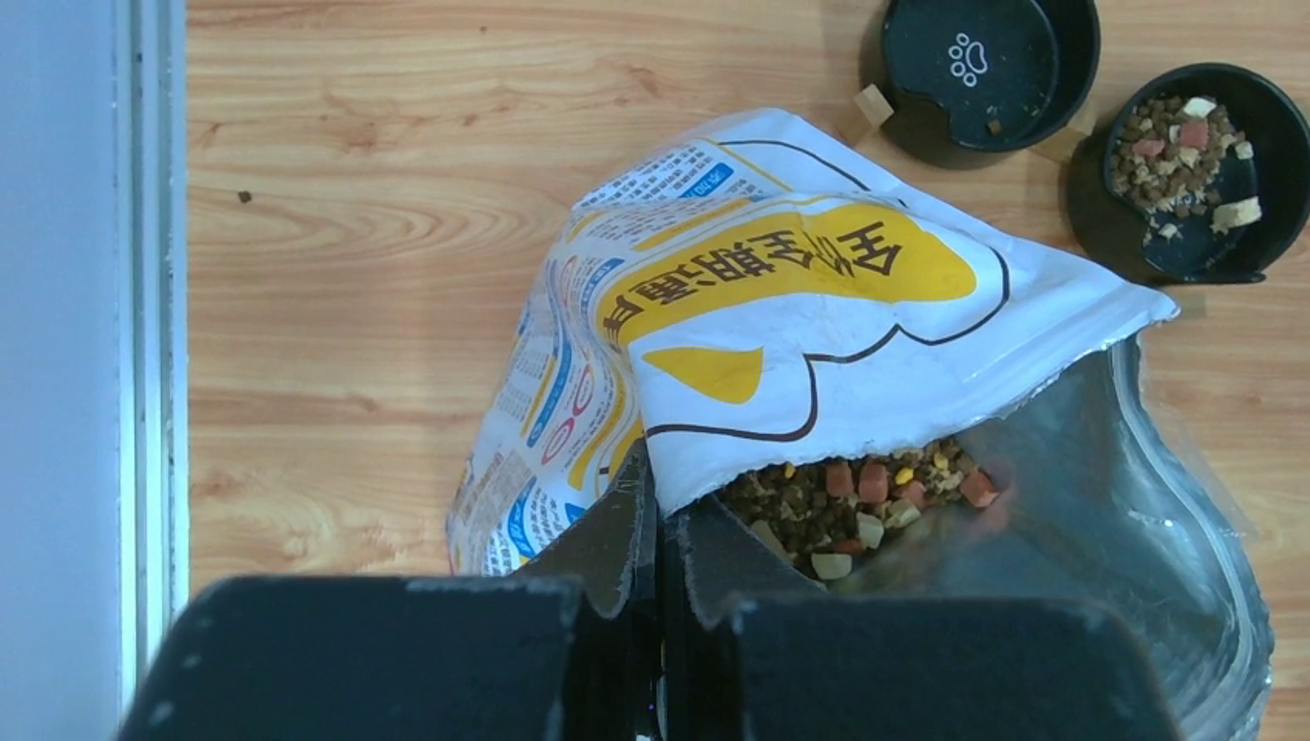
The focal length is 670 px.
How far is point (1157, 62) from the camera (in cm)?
43.1
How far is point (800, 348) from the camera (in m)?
0.13
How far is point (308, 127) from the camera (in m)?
0.42
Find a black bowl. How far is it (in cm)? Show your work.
Location: (1202, 255)
Opposite edges: (1187, 67), (1187, 283)
Apparent size = 283 - 67 = 216 px
Real size ~ 12.5 cm
Distance from the camera = focal length * real size / apparent size = 670 * 12.5 / 216 = 38.8 cm
